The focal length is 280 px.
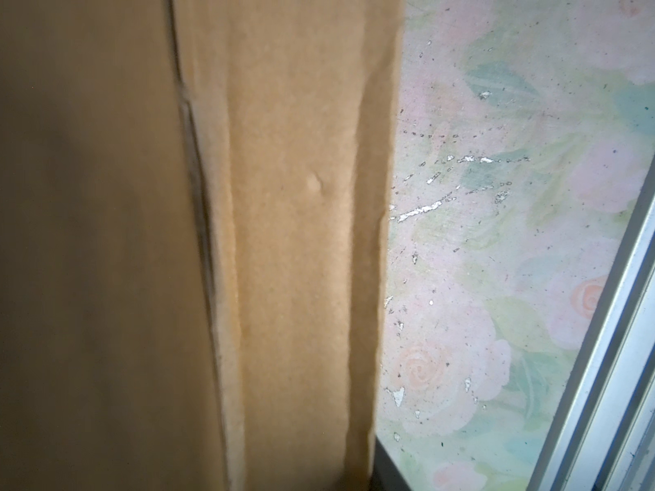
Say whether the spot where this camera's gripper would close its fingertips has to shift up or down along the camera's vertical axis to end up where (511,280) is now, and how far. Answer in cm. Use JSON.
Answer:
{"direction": "up", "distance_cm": 3.2}

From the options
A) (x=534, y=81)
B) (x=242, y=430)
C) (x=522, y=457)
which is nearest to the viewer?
(x=242, y=430)

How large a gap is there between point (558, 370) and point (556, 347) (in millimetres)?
19

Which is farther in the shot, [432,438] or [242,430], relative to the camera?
[432,438]

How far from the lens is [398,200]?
0.219 m

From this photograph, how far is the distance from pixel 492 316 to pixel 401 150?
0.455 feet

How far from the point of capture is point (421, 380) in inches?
9.04

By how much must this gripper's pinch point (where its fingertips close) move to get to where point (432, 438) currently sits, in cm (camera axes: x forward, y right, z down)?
(14.5, 10.0, 9.4)

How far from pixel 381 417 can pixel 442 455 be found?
61mm

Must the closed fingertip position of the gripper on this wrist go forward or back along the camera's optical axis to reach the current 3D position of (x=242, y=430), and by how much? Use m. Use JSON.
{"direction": "back", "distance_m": 0.022}

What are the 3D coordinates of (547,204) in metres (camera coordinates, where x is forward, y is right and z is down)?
(0.224, 0.157, -0.026)

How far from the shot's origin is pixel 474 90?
216mm

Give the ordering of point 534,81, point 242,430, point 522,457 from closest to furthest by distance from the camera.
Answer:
1. point 242,430
2. point 534,81
3. point 522,457

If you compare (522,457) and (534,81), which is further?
(522,457)

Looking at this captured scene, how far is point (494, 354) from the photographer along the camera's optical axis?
23.1 centimetres

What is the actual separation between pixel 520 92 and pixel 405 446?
0.875 feet

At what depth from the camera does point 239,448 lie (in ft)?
0.217

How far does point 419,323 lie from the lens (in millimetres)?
226

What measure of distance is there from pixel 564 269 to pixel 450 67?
161 mm

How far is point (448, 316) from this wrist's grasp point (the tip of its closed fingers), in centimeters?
17.4

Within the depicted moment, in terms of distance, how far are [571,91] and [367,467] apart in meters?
0.262

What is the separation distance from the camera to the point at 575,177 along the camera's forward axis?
0.224m

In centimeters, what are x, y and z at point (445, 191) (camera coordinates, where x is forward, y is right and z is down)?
(22.0, 8.5, -3.6)

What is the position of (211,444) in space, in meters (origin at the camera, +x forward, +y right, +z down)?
(0.069, -0.032, 0.052)

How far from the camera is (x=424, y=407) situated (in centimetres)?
23.1

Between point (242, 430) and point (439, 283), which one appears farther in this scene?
point (439, 283)

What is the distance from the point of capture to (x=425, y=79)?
0.703 feet
